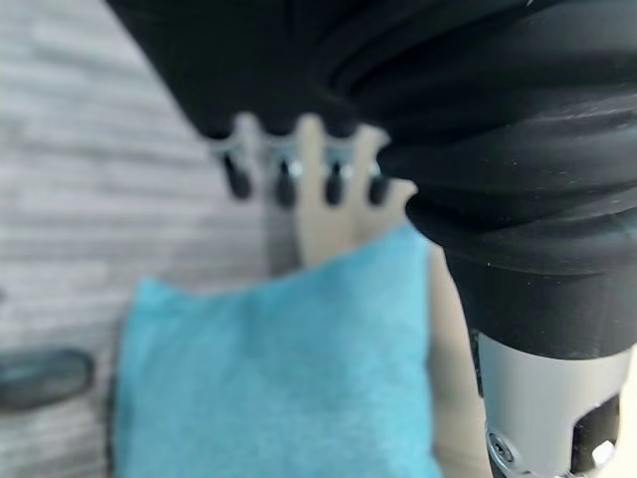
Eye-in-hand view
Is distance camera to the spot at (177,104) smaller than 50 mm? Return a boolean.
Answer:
false
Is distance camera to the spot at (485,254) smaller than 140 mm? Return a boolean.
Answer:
true
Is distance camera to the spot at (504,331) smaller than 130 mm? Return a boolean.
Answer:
true
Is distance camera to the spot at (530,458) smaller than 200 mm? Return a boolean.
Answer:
true
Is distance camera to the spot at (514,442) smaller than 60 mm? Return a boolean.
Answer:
false
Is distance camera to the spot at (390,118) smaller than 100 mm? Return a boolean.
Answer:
true
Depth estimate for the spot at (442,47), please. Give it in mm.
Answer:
around 57 mm
